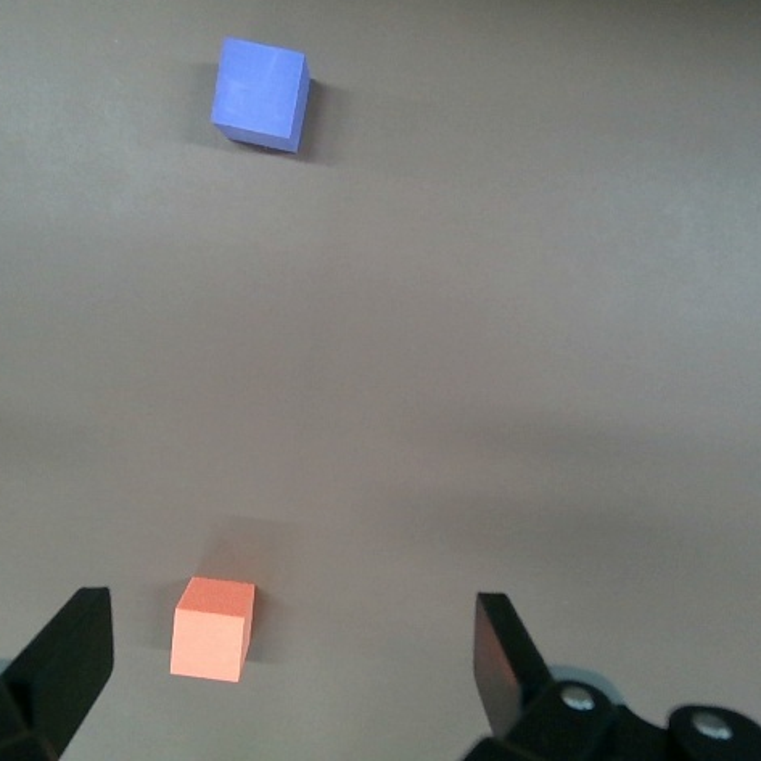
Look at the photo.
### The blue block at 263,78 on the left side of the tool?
Yes.

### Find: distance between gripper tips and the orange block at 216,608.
0.409 m.

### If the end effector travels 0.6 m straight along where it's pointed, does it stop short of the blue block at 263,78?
No.

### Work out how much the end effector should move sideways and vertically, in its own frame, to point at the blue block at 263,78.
Left by 0.042 m, up by 0.241 m.

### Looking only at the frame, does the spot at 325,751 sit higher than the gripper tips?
No.

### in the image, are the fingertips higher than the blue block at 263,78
No.

